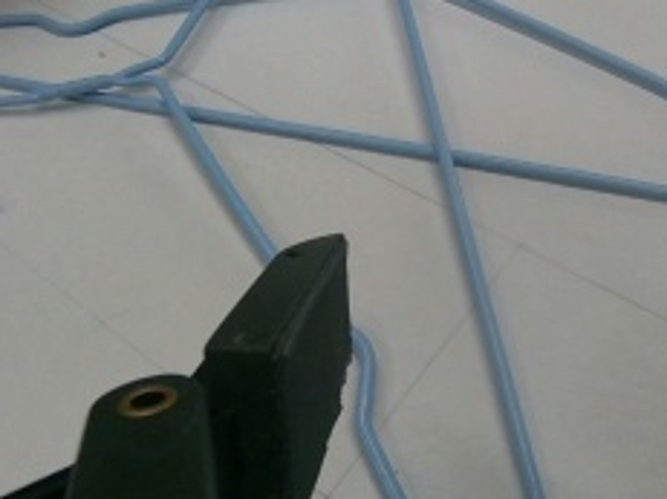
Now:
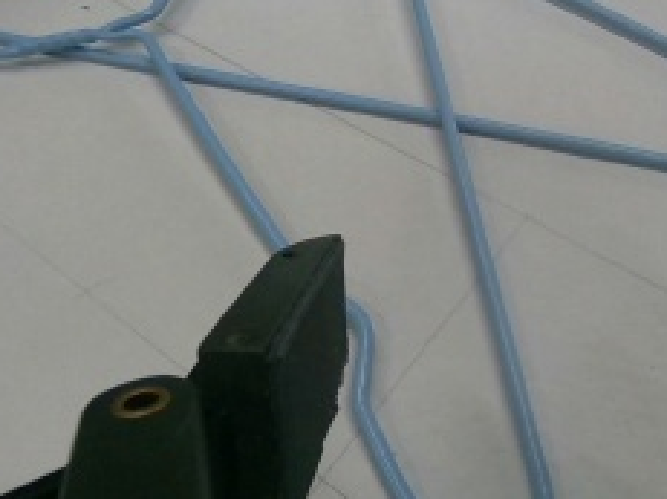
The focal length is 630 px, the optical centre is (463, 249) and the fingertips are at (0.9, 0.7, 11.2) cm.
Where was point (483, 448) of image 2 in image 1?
[480, 466]
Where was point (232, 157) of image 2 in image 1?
[241, 194]
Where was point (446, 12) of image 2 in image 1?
[441, 53]
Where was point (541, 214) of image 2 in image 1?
[534, 243]
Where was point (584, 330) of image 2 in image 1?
[576, 352]
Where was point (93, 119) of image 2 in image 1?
[109, 160]
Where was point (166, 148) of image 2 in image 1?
[178, 186]
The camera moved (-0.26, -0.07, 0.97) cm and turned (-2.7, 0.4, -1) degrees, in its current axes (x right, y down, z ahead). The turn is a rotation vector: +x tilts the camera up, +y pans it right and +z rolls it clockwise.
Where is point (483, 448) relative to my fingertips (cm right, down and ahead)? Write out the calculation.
Same point in image 1: (480, 466)
Lens distortion: small
With the camera's turn undone = (480, 466) rotated by (2.7, -0.4, 1) degrees = (472, 433)
Shift in y = 433 - 448 = -15 px
Pixels from centre = 433 - 249 = 184 px
Depth = (focal length * move down - pixels from centre * move ahead) / shift = (630 * (-0.07) - 184 * 0.97) / (-15) = (-44.1 - 178.48) / (-15) = -222.58 / (-15) = 14.8 cm
Right of the camera = (x - centre x) * depth / focal length = (483 - 463) * 14.8 / 630 = 0.5 cm
Down from the camera = (y - centre y) * depth / focal length = (448 - 249) * 14.8 / 630 = 4.7 cm
Offset = (right, down, depth) - fingertips = (0.5, 4.7, 14.8) - (0.9, 0.7, 11.2) = (-0.4, 4.0, 3.6) cm
If I closed now, would that point be between the fingertips? no
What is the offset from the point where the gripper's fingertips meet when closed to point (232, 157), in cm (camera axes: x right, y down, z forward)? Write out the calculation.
Same point in image 1: (241, 194)
Lens distortion: small
With the camera's turn undone = (241, 194) rotated by (2.7, -0.4, 1) degrees = (236, 160)
Shift in x = 236 - 232 = 4 px, too small to triangulate
Estimated depth ~ 20.5 cm
Right of the camera = (x - centre x) * depth / focal length = (232 - 463) * 20.5 / 630 = -7.5 cm
Down from the camera = (y - centre y) * depth / focal length = (157 - 249) * 20.5 / 630 = -3.0 cm
Offset = (right, down, depth) - fingertips = (-7.5, -3.0, 20.5) - (0.9, 0.7, 11.2) = (-8.4, -3.7, 9.3) cm
If I closed now, would that point be between the fingertips? no
